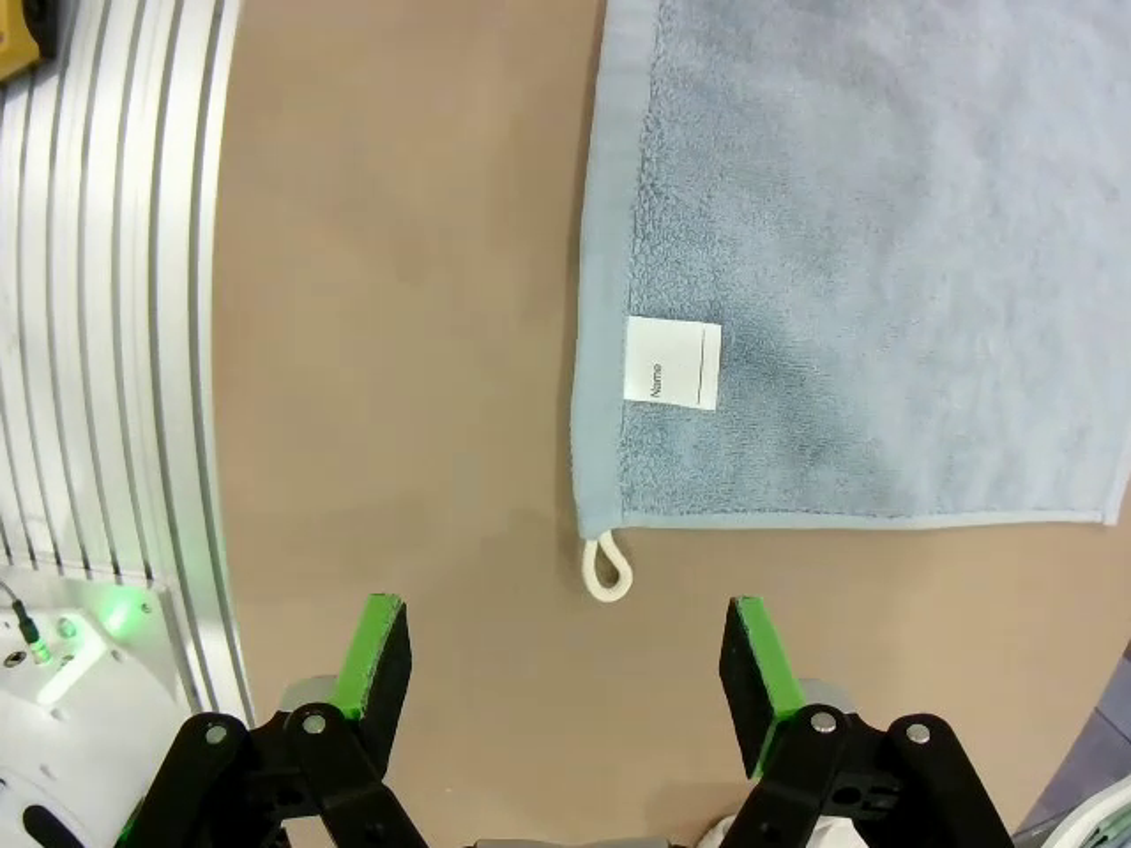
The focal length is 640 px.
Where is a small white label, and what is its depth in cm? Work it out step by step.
Location: (672, 363)
Opposite edges: (625, 359), (718, 367)
Size in the image = √((718 − 625)² + (367 − 359)²) = 93 px
Real size ≈ 3.6 cm
Distance = focal length × real size / size in the image = 640 × 3.6 / 93 = 24.8 cm
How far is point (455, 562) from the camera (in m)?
0.247
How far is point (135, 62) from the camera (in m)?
0.277
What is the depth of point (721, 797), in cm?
31.1
